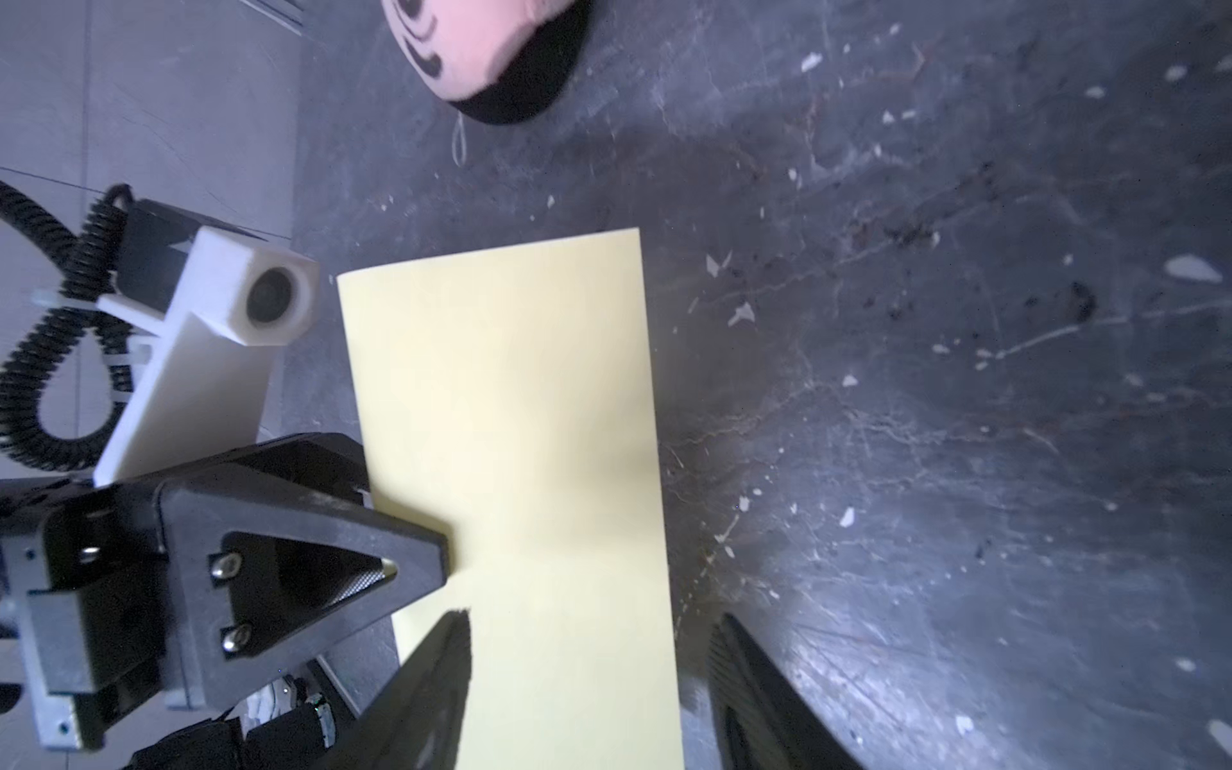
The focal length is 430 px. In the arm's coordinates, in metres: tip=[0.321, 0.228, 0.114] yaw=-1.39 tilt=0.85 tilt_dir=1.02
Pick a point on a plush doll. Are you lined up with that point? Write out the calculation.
Plush doll: pixel (489, 52)
Going straight down, the gripper lands at: (752, 533)
Error right in the picture ≈ -0.086 m
Error up in the picture ≈ 0.193 m
Picture right, in the arm's axes = (cos(yaw), sin(yaw)) = (cos(-1.39), sin(-1.39)) = (0.180, -0.984)
Picture up, in the arm's axes = (-sin(yaw), cos(yaw)) = (0.984, 0.180)
Move = error right * picture right + error up * picture up = -0.086 * (0.180, -0.984) + 0.193 * (0.984, 0.180) = (0.174, 0.119) m
Goal = tip + move = (0.321, 0.228) + (0.174, 0.119) = (0.495, 0.347) m
Length of the move = sqrt(0.174^2 + 0.119^2) = 0.211 m
Lined up (within 0.02 m)? 0.211 >= 0.02, so no
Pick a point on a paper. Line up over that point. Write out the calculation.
Paper: pixel (498, 343)
Going straight down, the gripper lands at: (752, 533)
Error right in the picture ≈ -0.039 m
Error up in the picture ≈ 0.064 m
Picture right, in the arm's axes = (cos(yaw), sin(yaw)) = (cos(-1.39), sin(-1.39)) = (0.180, -0.984)
Picture up, in the arm's axes = (-sin(yaw), cos(yaw)) = (0.984, 0.180)
Move = error right * picture right + error up * picture up = -0.039 * (0.180, -0.984) + 0.064 * (0.984, 0.180) = (0.056, 0.050) m
Goal = tip + move = (0.321, 0.228) + (0.056, 0.050) = (0.377, 0.278) m
Length of the move = sqrt(0.056^2 + 0.050^2) = 0.075 m
Lined up to begin with (within 0.02 m)? 0.075 >= 0.02, so no
